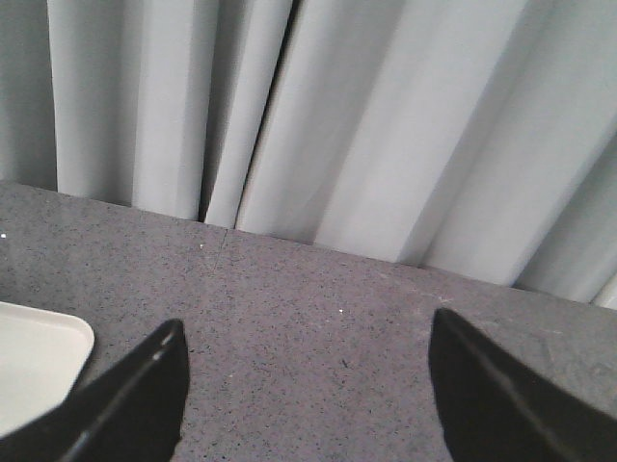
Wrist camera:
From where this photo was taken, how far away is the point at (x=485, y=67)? around 51.1 cm
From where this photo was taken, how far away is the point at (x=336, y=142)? around 60.9 cm
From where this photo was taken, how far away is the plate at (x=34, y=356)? around 43.6 cm
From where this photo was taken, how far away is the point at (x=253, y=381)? around 47.2 cm
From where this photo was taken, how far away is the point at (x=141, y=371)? around 8.7 cm
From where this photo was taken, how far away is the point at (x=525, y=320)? around 64.0 cm
